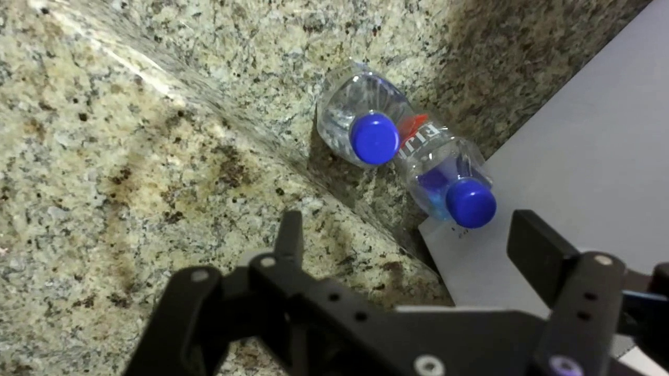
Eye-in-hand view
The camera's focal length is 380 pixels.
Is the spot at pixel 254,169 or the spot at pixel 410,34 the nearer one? spot at pixel 254,169
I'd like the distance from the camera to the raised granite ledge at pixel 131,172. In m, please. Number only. 0.299
